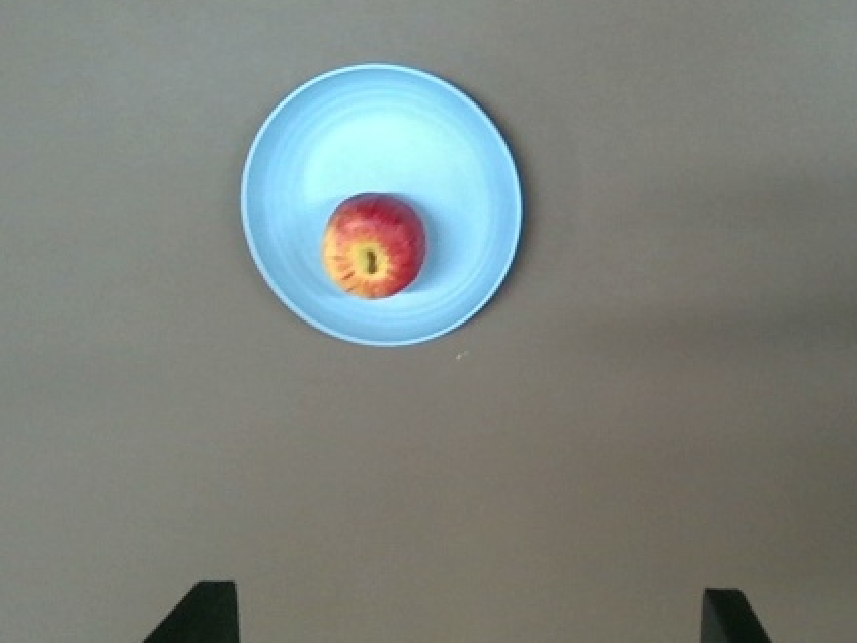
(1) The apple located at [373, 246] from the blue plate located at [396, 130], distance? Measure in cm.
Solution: 9.4
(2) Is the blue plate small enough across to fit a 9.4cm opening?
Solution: No.
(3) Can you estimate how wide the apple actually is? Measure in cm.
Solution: 6.7
